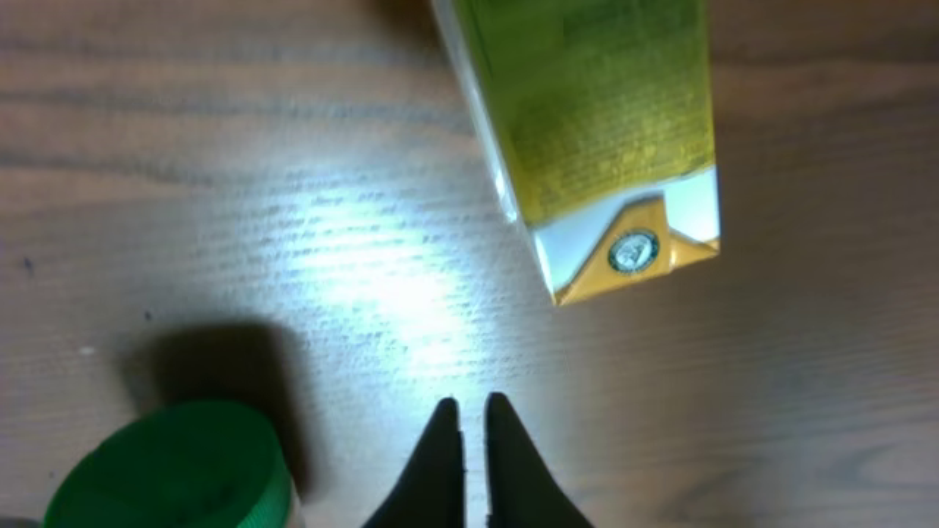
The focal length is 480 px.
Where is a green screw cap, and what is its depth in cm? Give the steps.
Location: (187, 470)
Opposite edges: (79, 464), (285, 464)
Size in pixels = 285 - 79 = 206 px
Physical size ≈ 6.4 cm
Distance = focal length * physical size / size in pixels = 480 * 6.4 / 206 = 14.9 cm
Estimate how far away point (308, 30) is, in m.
0.12
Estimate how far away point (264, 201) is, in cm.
14.3
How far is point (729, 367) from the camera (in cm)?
20.3
